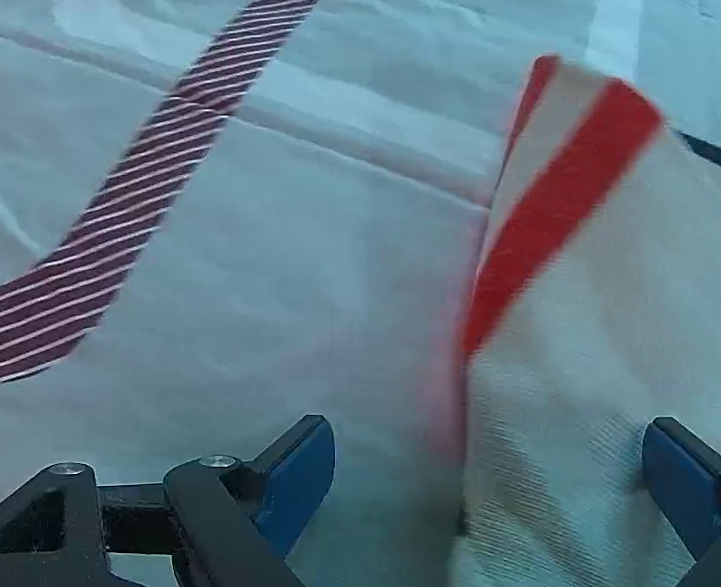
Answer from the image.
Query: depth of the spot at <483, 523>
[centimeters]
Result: 15.4 centimeters
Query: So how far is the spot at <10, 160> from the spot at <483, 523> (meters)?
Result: 0.180 meters
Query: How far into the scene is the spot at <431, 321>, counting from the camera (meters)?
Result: 0.191 meters
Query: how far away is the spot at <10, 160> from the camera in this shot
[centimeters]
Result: 19.9 centimeters
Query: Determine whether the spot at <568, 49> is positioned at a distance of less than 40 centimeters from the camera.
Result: Yes
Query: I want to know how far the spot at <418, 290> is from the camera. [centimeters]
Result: 19.6 centimeters
